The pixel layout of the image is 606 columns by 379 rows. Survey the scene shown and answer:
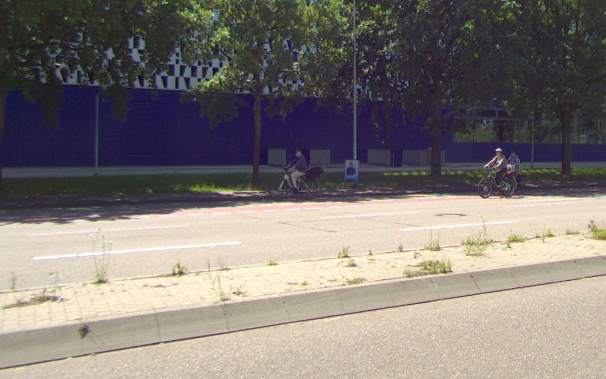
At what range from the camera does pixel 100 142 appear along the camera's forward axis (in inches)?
1474

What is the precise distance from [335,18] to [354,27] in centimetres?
176

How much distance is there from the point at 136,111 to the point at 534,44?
2423 centimetres

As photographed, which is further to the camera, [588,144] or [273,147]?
[588,144]

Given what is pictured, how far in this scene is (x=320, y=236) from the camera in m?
9.86

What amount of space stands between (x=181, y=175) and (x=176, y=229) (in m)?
18.4

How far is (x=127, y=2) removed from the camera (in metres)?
19.6

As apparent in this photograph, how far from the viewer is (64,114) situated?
3653 centimetres

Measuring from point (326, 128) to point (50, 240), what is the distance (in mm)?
34257

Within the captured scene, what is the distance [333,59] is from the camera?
2617cm

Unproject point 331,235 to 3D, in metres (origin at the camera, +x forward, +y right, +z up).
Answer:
(9.87, 0.49, -0.72)

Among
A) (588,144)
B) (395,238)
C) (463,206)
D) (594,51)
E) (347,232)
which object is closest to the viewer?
(395,238)

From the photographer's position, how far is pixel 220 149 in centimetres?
4046

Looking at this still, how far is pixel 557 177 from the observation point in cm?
3231

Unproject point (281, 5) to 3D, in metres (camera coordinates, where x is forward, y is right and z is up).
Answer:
(23.13, -0.83, 7.03)

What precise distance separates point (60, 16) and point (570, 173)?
92.2ft

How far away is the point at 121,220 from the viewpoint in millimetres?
13556

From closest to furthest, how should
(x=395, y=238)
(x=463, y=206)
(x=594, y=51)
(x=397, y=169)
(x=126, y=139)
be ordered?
(x=395, y=238) < (x=463, y=206) < (x=594, y=51) < (x=397, y=169) < (x=126, y=139)

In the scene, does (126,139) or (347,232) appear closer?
(347,232)

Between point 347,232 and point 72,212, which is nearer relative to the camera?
point 347,232

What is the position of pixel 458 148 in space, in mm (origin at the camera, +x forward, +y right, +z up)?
(48759, 13207, 3278)

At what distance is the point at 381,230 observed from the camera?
10.5 m

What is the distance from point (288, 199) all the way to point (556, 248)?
13.4 metres
